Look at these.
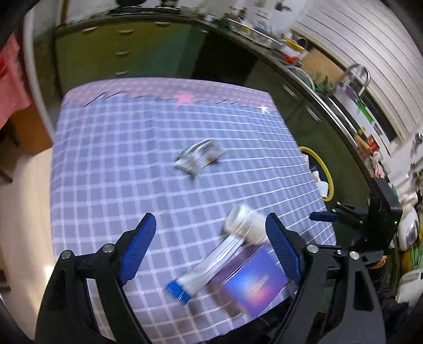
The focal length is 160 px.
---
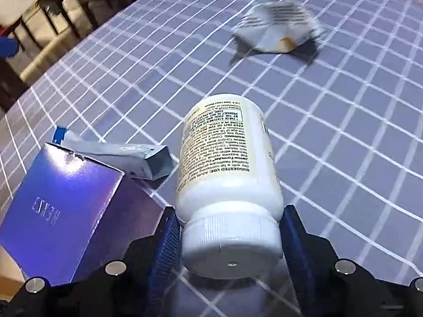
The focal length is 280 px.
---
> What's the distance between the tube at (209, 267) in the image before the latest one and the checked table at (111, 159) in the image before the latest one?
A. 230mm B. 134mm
A
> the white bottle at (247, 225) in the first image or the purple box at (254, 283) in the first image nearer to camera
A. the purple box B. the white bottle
A
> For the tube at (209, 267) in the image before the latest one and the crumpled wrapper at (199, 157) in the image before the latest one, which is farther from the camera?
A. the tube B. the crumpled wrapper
B
